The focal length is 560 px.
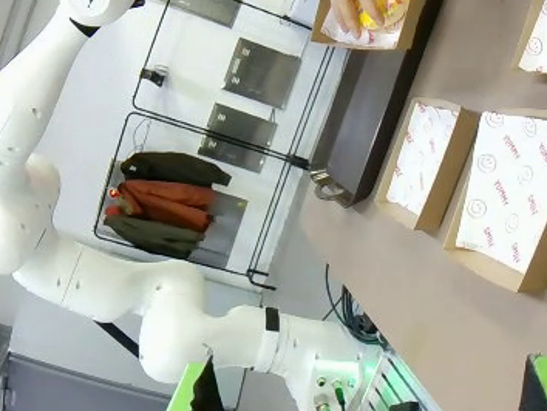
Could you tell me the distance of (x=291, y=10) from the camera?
13.200 feet

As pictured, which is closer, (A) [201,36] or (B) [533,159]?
(B) [533,159]

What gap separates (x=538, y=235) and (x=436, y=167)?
17.8 centimetres

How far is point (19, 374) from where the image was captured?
4.26 meters

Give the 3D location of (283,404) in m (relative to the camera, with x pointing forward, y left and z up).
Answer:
(3.357, -0.039, -1.236)

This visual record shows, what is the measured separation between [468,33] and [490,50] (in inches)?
2.94

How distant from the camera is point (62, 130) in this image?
159.63 inches

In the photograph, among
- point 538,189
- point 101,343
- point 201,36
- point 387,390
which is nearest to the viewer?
point 538,189

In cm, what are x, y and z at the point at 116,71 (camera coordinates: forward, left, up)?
(401.2, 118.8, 98.6)

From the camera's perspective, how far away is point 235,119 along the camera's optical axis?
13.860 feet

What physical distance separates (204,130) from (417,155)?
3664 millimetres

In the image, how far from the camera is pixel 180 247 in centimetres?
428.1

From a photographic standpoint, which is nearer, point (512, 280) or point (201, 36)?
point (512, 280)

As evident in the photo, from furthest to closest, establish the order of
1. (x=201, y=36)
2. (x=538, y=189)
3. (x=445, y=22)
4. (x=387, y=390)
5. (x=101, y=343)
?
(x=101, y=343)
(x=201, y=36)
(x=387, y=390)
(x=445, y=22)
(x=538, y=189)

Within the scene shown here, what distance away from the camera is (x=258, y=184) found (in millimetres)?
4330

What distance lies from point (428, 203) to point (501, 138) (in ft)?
0.41

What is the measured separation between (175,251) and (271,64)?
5.246 ft

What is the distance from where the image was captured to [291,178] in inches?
171.46

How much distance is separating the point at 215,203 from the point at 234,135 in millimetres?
538

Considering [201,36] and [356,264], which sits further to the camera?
[201,36]

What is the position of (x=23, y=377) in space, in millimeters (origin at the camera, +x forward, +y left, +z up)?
(4267, 2140, -1413)

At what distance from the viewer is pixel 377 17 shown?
528 mm

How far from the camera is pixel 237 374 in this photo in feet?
14.28
